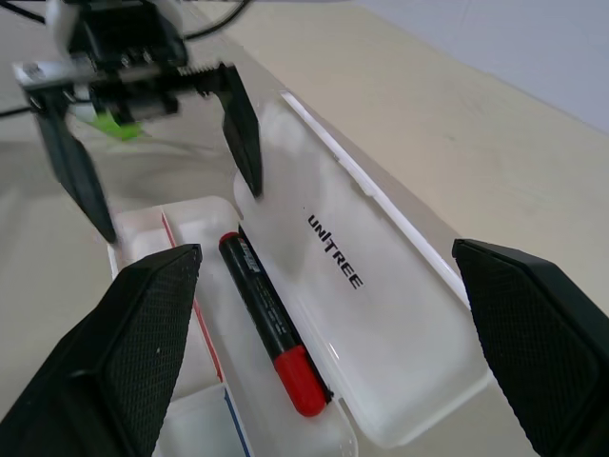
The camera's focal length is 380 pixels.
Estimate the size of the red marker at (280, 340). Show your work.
Actual span ≈ 12.2 cm
Endpoints: (230, 233), (316, 414)
Apparent span = √((316 − 230)² + (414 − 233)²) = 200 px
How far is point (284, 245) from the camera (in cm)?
22.7
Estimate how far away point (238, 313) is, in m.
0.232
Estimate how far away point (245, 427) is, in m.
0.187
